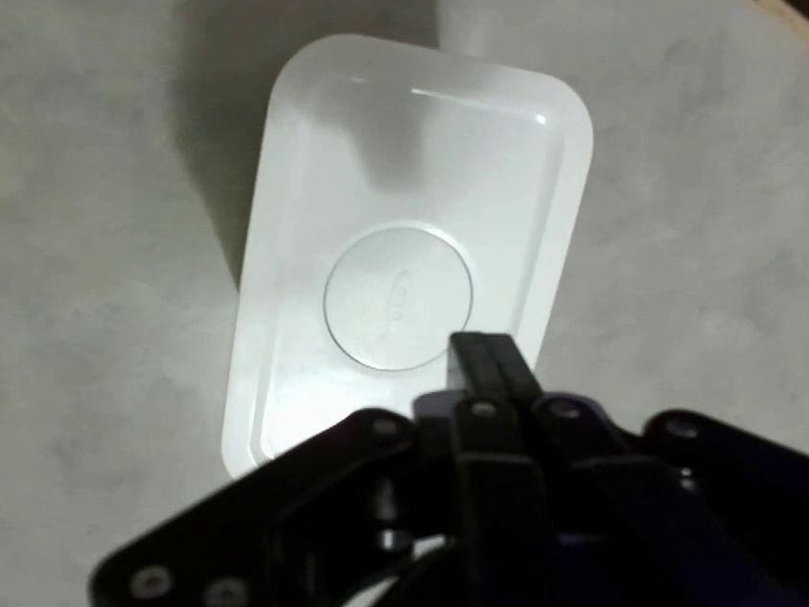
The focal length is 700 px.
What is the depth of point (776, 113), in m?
0.401
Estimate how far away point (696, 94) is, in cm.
39.2
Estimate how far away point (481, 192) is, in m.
0.228
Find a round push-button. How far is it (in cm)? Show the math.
Pixel: (399, 298)
Endpoints: (350, 355), (442, 242)
Span in the image = sqrt((442 - 350)**2 + (355 - 242)**2) = 146 px
Physical span ~ 4.9 cm
Distance from the camera = focal length * physical span / span in the image = 700 * 4.9 / 146 = 23.5 cm
